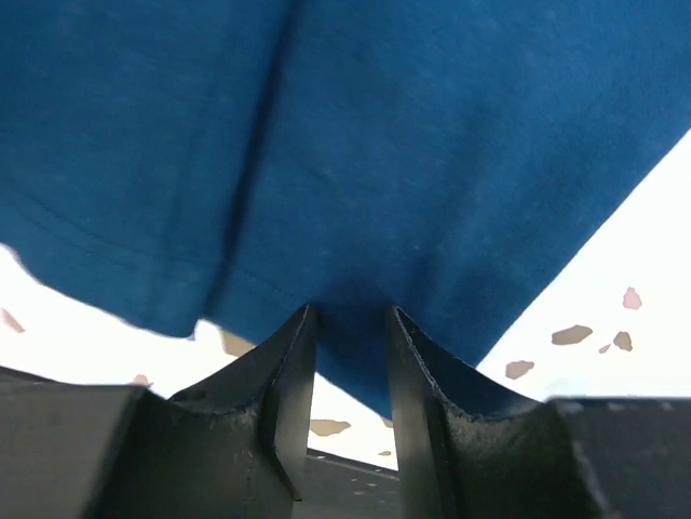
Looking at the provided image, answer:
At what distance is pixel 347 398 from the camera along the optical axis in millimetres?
173

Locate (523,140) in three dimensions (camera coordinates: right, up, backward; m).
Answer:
(0.046, 0.034, -0.116)

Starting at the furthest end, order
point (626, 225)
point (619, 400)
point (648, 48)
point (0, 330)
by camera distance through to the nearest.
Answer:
point (0, 330), point (626, 225), point (648, 48), point (619, 400)

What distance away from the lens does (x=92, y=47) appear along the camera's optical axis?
0.367ft

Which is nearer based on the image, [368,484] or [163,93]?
[163,93]

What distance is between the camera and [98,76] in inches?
4.54

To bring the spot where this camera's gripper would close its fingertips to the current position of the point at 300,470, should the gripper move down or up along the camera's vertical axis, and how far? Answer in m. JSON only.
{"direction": "down", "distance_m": 0.034}

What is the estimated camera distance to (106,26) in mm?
109

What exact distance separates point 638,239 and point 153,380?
18.7 cm

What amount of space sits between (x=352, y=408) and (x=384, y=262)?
71 millimetres

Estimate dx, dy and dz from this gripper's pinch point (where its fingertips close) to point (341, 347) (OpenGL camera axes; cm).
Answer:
(-0.3, -1.2, -0.7)

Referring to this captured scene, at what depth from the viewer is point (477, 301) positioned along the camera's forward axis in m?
0.142

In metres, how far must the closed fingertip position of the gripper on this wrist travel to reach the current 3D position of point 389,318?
0.018

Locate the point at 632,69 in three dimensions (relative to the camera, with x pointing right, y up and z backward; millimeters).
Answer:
(71, 50, -108)

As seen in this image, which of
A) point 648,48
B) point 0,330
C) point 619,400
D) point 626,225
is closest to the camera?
point 619,400

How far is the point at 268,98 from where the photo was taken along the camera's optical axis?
0.118 metres

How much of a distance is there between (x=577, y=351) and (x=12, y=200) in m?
0.199

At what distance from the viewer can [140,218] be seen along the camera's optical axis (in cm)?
13.1

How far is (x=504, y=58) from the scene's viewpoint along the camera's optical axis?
0.107m

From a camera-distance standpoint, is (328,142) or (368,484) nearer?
(328,142)

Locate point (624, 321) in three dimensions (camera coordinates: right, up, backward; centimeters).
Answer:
(9.5, -1.9, -14.7)

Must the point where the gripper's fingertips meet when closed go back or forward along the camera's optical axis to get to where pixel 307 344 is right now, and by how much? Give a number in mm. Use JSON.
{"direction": "back", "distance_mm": 29}

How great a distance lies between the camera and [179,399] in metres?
0.073

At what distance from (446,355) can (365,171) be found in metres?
0.058

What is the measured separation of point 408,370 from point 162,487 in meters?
0.062

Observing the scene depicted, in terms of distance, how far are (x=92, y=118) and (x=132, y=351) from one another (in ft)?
0.302
